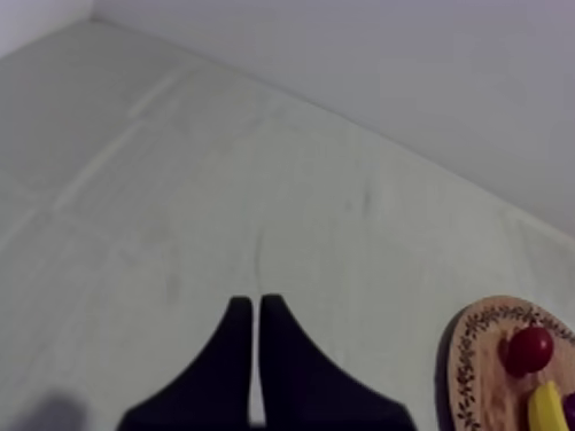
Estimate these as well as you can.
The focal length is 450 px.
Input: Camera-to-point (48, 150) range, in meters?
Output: Close to 0.412 m.
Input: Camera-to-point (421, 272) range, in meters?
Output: Close to 0.458 m.
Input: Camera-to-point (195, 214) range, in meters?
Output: Close to 0.413 m.
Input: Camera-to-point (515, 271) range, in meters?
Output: Close to 0.530 m.
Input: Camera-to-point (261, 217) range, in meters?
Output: Close to 0.440 m.
